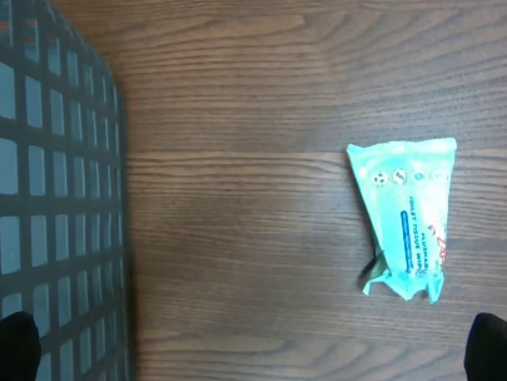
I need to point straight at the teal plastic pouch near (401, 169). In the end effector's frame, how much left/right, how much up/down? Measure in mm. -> 124 mm right and 55 mm down
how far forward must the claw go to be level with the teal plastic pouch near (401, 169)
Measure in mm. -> 229 mm
